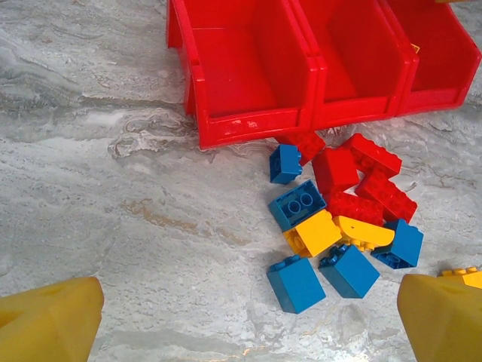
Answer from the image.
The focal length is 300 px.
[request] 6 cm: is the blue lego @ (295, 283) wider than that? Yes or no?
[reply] No.
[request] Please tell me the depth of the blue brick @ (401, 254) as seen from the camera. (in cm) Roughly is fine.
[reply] Around 29 cm.
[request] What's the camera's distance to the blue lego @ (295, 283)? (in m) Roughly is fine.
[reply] Looks like 0.25 m.
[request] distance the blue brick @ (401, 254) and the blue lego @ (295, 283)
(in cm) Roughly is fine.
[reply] They're about 12 cm apart.
